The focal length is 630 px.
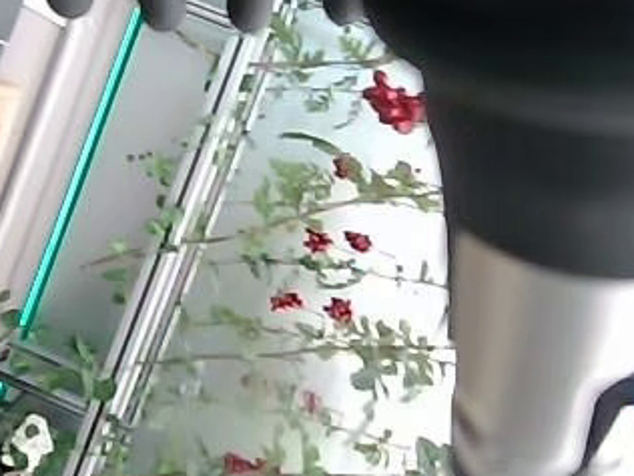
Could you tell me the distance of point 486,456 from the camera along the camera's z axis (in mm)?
96

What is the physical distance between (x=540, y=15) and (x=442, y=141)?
0.020 metres

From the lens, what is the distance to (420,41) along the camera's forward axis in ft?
0.213

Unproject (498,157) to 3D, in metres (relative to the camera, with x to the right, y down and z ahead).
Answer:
(0.018, -0.008, 0.067)

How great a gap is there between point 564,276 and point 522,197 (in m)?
0.010

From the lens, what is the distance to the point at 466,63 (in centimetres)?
6.2

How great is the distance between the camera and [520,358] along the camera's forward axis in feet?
0.269

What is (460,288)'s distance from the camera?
8.4cm

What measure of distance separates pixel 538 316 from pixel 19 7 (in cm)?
82.8

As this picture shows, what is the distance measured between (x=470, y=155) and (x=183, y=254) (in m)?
0.884

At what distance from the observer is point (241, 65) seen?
2.943 ft

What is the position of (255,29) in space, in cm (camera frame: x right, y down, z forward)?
(-1.8, -6.0, 17.5)

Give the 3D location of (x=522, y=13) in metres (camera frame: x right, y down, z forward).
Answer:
(0.018, -0.020, 0.058)

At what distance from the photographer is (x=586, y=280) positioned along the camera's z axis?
0.233ft

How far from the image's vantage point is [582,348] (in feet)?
0.253

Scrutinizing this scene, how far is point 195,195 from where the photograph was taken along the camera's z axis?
88.2 cm

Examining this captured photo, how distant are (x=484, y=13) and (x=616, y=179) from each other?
2.0 centimetres
